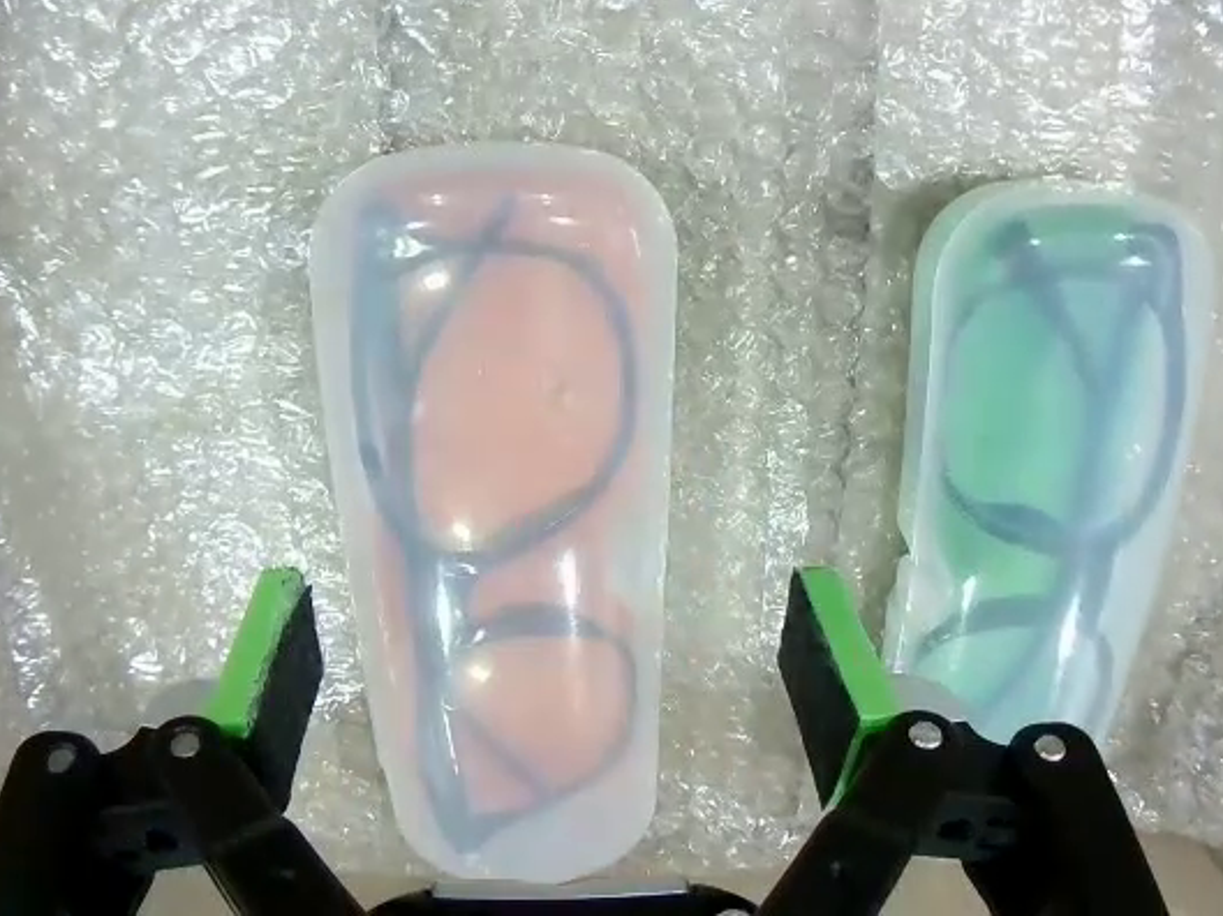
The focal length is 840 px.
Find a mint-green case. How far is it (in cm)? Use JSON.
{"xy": [1050, 429], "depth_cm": 14.8}
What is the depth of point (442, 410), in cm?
16.6
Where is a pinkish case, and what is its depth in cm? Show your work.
Position in the image: (493, 498)
Opposite edges: (341, 513), (666, 513)
Span in the image = 666 − 341 = 325 px
True span ≈ 7.0 cm
Distance = focal length × true span ÷ span in the image = 840 × 7.0 ÷ 325 = 18.1 cm
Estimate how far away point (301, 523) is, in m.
0.174
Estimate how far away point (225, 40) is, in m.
0.139
